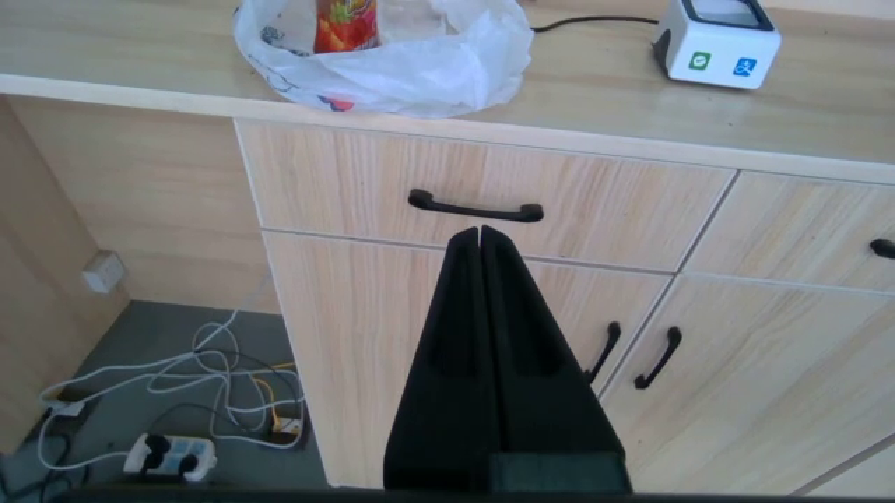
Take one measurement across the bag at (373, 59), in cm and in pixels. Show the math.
Physical span ≈ 22.3 cm
Edges: (245, 59), (530, 59)
Apparent span = 530 - 245 = 285 px
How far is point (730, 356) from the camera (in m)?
0.588
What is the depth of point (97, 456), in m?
1.059
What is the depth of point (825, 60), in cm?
58.1
